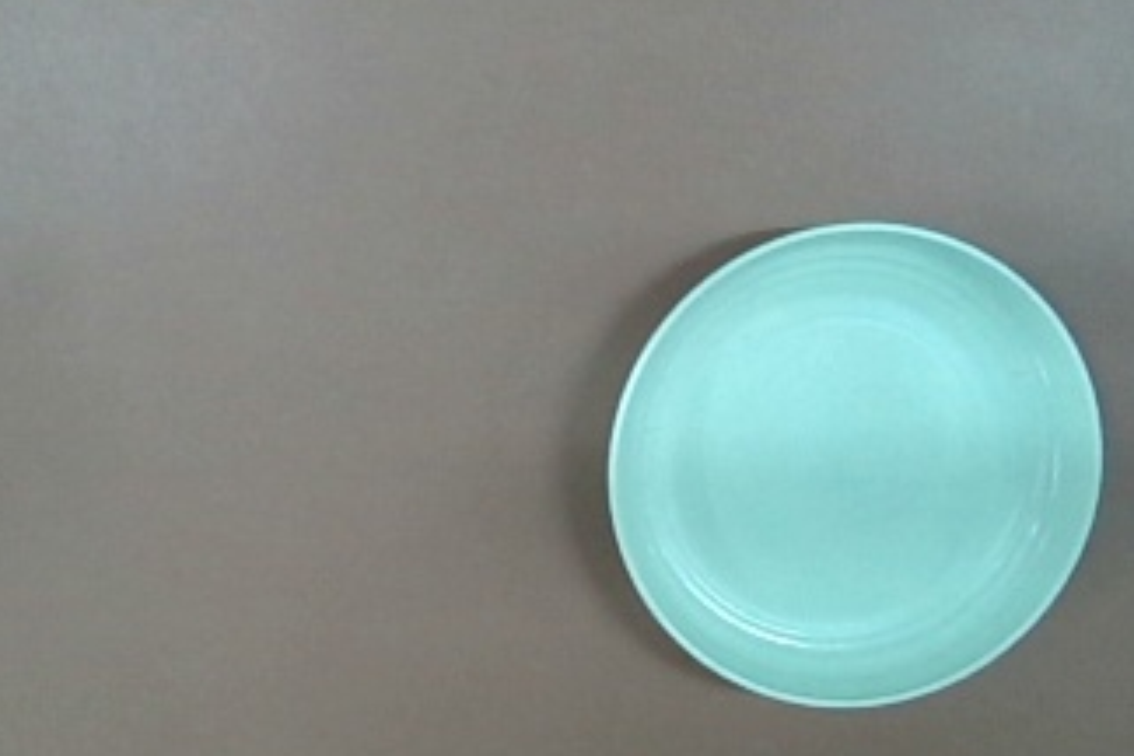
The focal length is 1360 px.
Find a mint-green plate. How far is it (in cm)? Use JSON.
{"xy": [855, 439], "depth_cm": 56.0}
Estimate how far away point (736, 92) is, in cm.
54.4
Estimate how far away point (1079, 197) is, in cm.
55.1
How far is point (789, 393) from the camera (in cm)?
55.7
